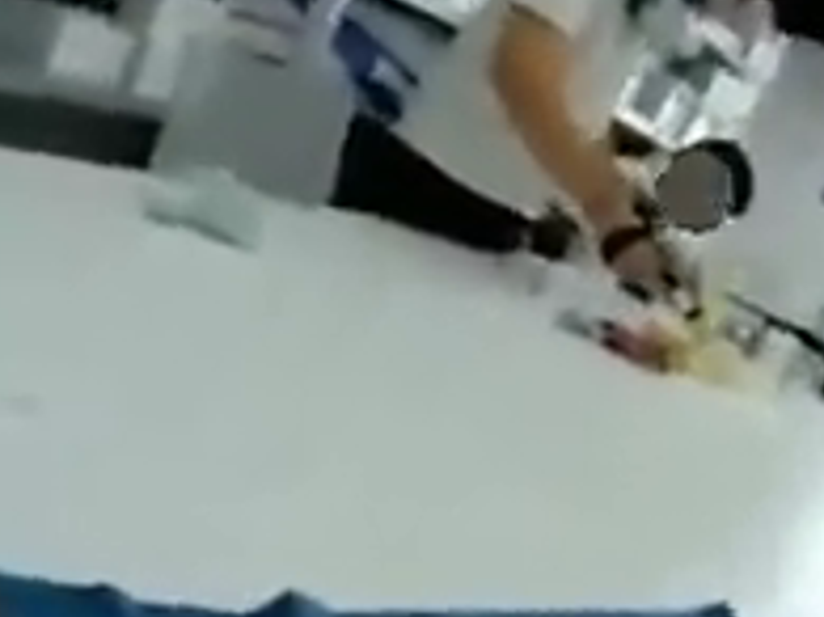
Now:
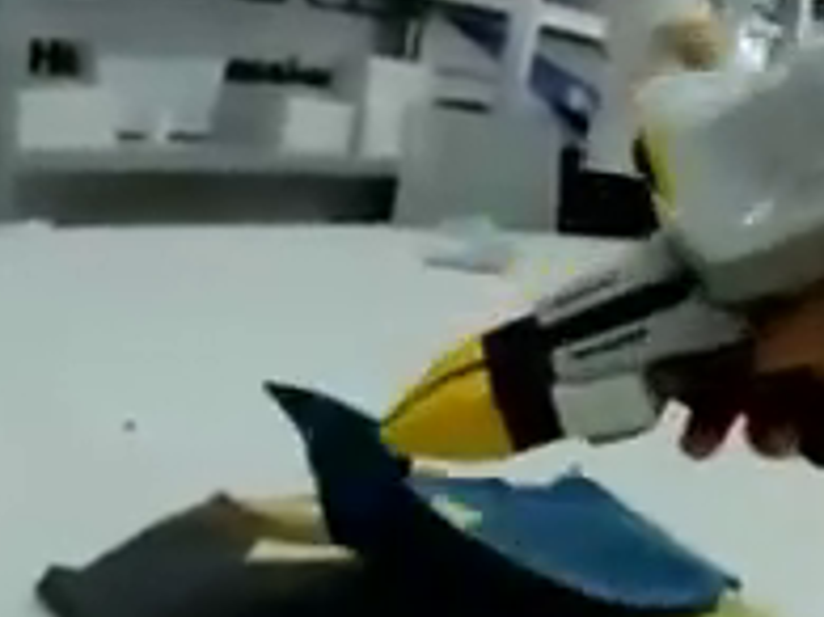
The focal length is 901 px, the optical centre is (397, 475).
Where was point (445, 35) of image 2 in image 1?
out of view
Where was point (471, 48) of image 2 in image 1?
out of view
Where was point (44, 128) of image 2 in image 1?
out of view
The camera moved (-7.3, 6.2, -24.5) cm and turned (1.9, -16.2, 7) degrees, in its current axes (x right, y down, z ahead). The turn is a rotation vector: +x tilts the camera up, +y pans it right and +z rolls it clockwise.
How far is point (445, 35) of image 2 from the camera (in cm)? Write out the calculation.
Match in image 1: out of view, so can't triangulate
Depth ≈ 300.9 cm
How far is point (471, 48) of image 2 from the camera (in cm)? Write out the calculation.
Match in image 1: out of view, so can't triangulate
Depth ≈ 308.3 cm
